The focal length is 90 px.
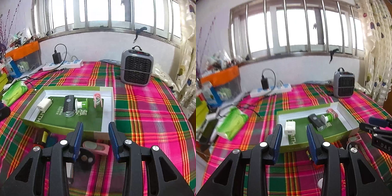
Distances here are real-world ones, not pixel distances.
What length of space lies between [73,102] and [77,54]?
441 millimetres

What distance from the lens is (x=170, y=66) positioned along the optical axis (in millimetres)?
468

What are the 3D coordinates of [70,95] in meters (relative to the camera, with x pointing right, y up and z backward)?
(-0.078, 0.006, -0.257)

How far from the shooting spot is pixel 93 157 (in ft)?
0.459

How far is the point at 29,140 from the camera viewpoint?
0.546 ft

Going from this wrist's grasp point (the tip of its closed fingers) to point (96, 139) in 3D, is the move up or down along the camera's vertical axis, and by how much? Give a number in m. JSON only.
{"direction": "down", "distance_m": 0.044}

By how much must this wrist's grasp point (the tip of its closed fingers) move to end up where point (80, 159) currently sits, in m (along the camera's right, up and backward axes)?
(-0.026, -0.067, -0.008)

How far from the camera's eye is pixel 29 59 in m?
0.471

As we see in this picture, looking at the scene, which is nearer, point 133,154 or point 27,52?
point 133,154

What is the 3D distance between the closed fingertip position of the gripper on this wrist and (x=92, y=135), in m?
0.052

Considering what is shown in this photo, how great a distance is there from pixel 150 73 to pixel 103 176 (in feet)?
1.081

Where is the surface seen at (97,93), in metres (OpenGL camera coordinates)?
(-0.002, 0.012, -0.268)

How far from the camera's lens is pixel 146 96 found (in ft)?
0.934

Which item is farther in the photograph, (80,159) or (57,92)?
(57,92)

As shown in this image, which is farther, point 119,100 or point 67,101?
point 119,100

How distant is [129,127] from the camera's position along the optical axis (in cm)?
20.3

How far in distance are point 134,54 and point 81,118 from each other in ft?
0.829

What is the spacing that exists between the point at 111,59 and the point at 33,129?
0.542 meters

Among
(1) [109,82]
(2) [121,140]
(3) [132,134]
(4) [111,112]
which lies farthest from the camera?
(1) [109,82]

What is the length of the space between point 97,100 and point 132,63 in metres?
0.169

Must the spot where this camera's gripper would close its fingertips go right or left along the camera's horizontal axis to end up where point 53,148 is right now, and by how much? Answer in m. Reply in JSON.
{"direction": "left", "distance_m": 0.035}

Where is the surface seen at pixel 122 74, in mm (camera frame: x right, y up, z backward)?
(86, 85, -319)

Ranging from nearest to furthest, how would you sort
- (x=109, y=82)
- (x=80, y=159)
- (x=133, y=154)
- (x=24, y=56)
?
(x=133, y=154) < (x=80, y=159) < (x=109, y=82) < (x=24, y=56)

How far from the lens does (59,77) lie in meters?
0.393

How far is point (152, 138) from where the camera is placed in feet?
0.567

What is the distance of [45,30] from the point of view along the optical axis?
1.690ft

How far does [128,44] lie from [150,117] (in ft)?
1.458
